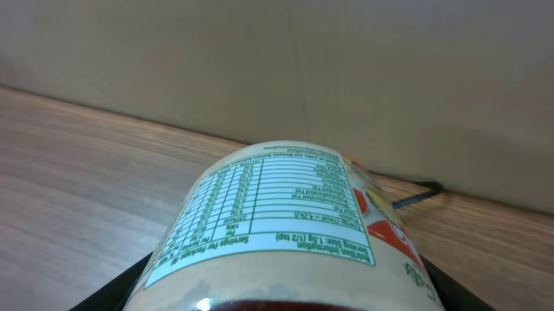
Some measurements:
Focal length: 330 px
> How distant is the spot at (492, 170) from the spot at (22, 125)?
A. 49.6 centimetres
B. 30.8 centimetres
A.
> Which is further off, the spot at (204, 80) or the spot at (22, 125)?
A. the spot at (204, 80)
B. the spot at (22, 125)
B.
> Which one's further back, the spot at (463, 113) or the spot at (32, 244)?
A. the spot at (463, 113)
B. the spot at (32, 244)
B.
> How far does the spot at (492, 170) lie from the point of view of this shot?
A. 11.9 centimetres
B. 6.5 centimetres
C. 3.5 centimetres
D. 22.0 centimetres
D.
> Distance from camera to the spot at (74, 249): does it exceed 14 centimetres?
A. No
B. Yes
B.
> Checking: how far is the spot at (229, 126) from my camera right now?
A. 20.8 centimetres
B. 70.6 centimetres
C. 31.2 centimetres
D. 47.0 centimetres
C.
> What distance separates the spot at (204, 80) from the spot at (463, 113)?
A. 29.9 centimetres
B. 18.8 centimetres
B.
